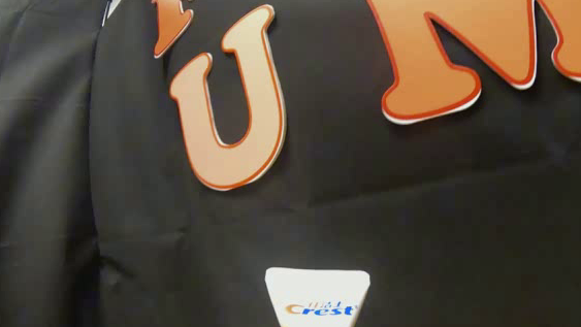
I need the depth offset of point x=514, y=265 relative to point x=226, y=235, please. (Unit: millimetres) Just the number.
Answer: -283
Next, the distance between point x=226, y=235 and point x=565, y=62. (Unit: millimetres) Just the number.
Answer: 597
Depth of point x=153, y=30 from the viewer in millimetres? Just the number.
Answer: 804
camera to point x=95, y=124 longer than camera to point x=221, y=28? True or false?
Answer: True
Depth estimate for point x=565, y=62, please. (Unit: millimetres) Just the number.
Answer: 249
